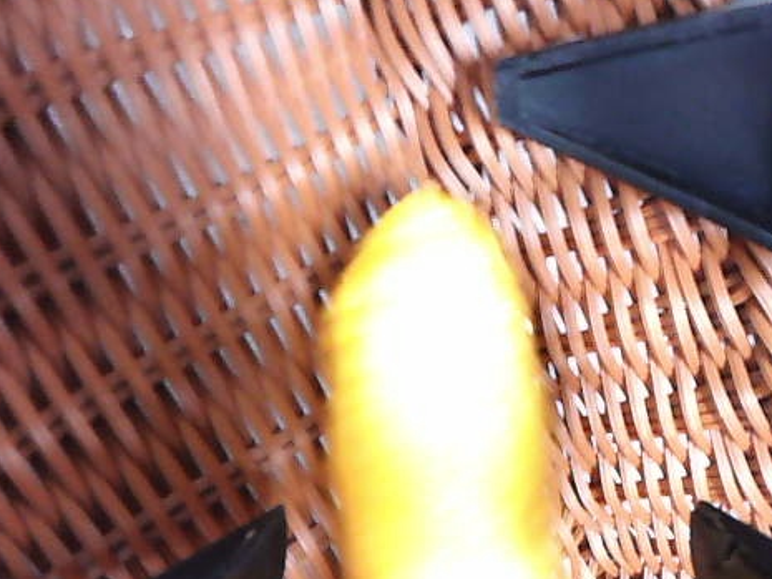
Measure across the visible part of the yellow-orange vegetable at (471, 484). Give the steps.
True size ≈ 3.5 cm
Edge pixels: (339, 498), (547, 477)
Apparent size = √((547 − 339)² + (498 − 477)²) = 209 px
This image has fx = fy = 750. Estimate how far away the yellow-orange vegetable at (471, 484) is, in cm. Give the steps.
Depth = focal length × true size ÷ apparent size = 750 × 3.5 ÷ 209 = 12.6 cm
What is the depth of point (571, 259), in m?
0.153
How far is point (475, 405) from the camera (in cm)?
12.2
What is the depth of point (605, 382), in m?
0.161
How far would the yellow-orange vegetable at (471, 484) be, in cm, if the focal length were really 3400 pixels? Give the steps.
Depth = focal length × true size ÷ apparent size = 3400 × 3.5 ÷ 209 = 56.9 cm
